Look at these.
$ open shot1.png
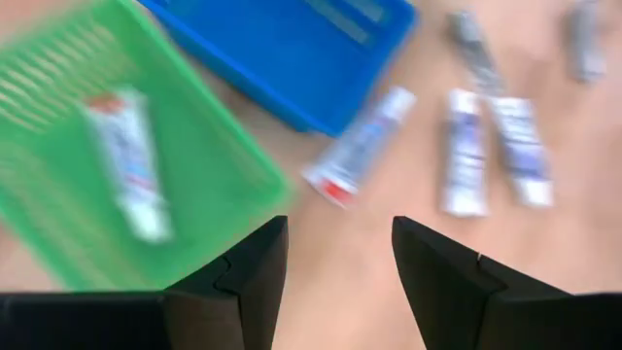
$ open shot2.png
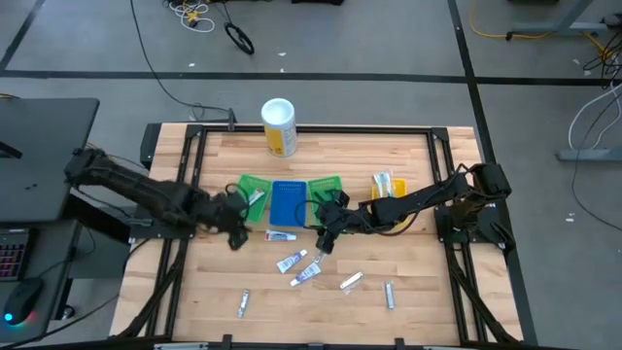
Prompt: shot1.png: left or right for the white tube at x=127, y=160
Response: left

